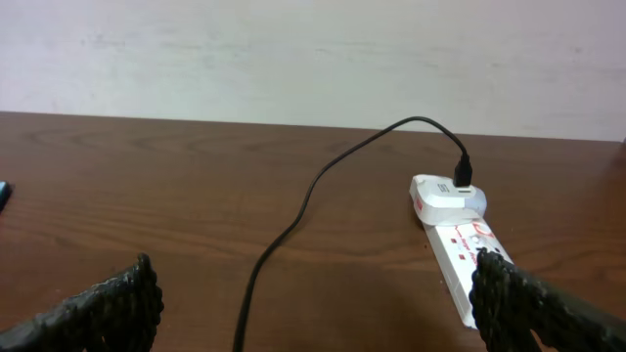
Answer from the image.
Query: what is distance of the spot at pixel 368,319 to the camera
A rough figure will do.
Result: I'd estimate 10 inches.
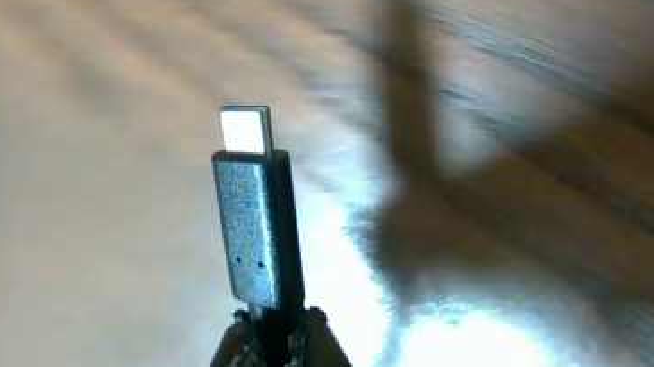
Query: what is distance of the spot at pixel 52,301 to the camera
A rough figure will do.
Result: I'd estimate 7 inches.
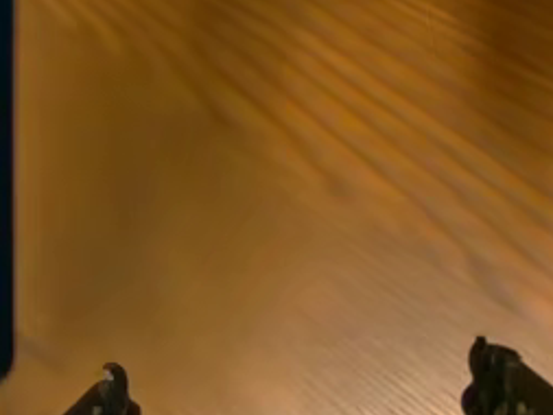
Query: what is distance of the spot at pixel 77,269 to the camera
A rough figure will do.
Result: I'd estimate 17 inches.
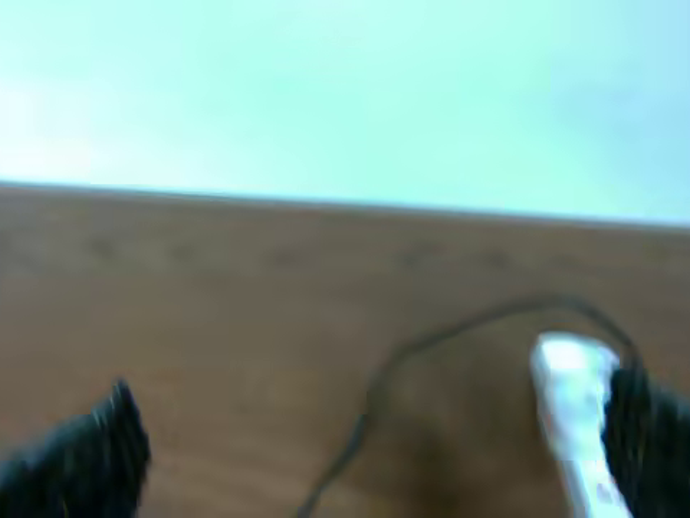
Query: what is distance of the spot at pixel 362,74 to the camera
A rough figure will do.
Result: I'd estimate 18 inches.
